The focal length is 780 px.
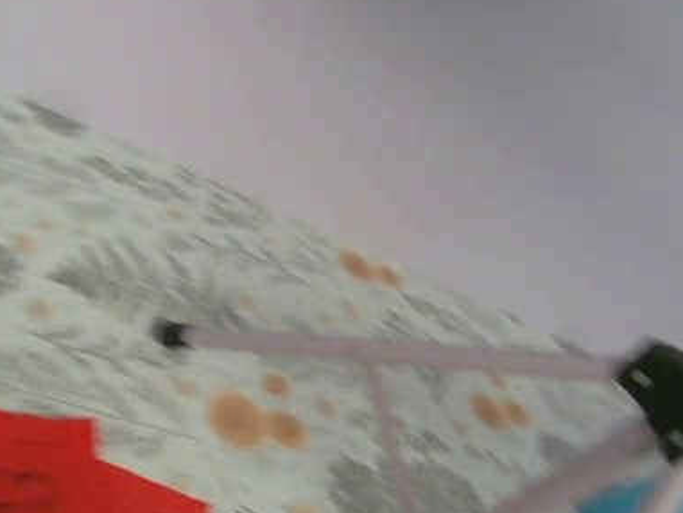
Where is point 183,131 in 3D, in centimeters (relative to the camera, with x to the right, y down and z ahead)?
(-13.9, -10.9, 67.8)

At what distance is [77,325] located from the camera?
50.0cm

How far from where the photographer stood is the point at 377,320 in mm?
715

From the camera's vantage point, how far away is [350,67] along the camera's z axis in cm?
65.9

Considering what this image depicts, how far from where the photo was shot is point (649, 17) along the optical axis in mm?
660

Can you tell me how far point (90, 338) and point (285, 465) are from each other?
16.0 cm

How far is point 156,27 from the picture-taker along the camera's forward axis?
2.012ft

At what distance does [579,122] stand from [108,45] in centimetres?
40.9

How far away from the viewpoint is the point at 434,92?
68.4 cm

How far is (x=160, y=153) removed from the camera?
689 mm

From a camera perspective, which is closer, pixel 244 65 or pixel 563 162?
pixel 244 65

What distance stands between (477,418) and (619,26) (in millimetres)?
341

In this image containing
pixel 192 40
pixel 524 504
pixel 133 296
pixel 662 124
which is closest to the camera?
pixel 524 504

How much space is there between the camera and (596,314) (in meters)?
0.893

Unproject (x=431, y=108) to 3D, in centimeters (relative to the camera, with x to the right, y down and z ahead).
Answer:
(7.3, -12.5, 69.4)

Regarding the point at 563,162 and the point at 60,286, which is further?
the point at 563,162

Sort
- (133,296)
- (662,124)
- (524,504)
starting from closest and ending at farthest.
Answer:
(524,504), (133,296), (662,124)

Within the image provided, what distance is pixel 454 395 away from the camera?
27.78 inches

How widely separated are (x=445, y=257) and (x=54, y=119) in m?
0.403

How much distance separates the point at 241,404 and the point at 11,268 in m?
0.185

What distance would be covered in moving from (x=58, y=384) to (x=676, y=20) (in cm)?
54.8

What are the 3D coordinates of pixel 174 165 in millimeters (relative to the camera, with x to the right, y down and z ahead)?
(-151, -81, 693)

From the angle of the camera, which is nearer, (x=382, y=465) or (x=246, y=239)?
(x=382, y=465)
